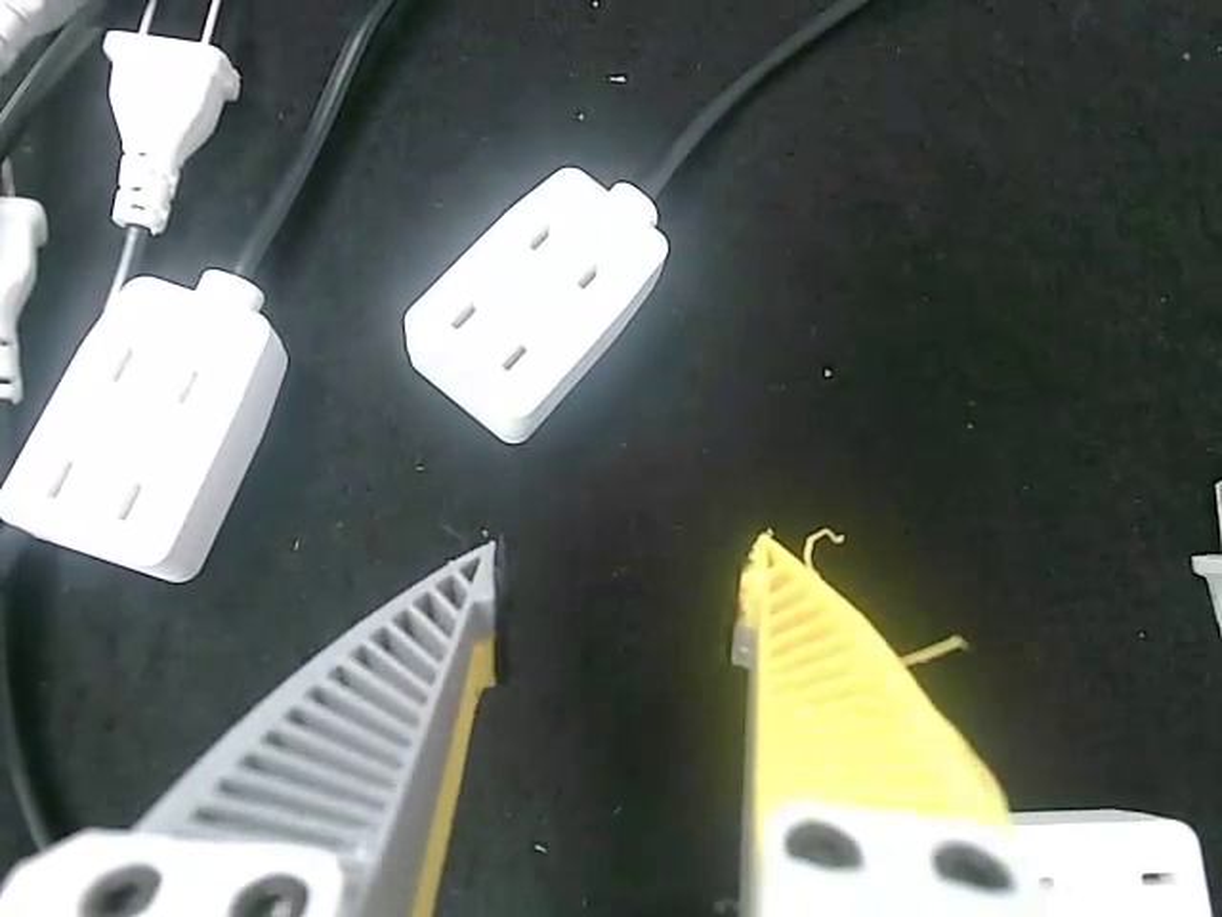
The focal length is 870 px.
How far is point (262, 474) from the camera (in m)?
0.17
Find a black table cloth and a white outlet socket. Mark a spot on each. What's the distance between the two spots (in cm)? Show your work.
Black table cloth: pixel (993, 287), depth ≈ 19.3 cm
White outlet socket: pixel (537, 295), depth ≈ 16.0 cm
Offset in the image plane ≈ 9.9 cm
Depth offset = 19.3 − 16.0 = 3.3 cm
Straight-line distance = √(offset in the image plane² + depth offset²) = √(9.9² + 3.3²) = 10.4 cm
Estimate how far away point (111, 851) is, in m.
0.07
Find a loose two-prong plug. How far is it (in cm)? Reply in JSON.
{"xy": [163, 98], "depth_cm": 17.5}
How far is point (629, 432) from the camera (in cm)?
17.6
